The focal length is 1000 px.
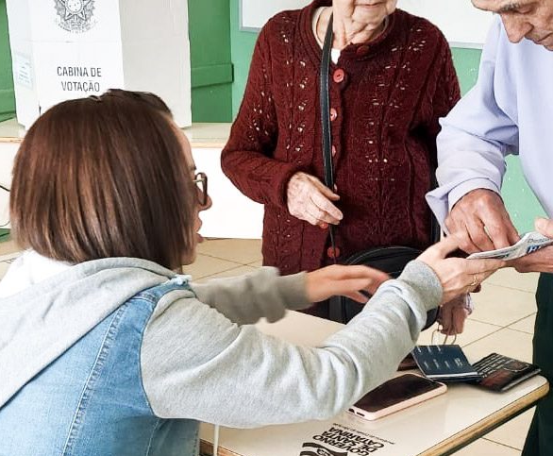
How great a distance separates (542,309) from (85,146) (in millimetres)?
986

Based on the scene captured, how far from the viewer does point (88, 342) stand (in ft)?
3.65

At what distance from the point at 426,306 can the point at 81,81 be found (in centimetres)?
242

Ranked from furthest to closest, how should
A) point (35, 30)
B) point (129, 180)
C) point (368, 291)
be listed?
point (35, 30) > point (368, 291) > point (129, 180)

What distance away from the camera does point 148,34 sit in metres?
3.53

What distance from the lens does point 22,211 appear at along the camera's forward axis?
1.21m

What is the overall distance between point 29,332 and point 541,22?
88 centimetres

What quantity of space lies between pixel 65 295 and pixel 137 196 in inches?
5.9

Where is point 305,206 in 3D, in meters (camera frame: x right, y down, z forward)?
(0.06, -0.04, 2.00)

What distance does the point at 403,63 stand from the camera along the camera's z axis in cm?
203

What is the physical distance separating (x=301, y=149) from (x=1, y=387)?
3.50 feet

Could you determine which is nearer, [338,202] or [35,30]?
[338,202]

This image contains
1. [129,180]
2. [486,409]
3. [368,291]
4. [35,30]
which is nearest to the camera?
[129,180]

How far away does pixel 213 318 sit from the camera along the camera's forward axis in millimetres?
1174

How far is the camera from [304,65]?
206 centimetres

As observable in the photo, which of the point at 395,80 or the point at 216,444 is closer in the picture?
the point at 216,444

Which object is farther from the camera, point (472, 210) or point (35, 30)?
point (35, 30)

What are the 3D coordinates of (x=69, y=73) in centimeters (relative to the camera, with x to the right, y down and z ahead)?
(-75, -56, 355)

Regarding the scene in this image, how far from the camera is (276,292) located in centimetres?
169

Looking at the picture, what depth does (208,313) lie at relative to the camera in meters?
1.17

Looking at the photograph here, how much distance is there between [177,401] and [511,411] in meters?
0.61

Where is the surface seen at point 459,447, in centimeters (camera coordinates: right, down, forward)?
(25, 31, 143)

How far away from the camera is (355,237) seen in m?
2.07
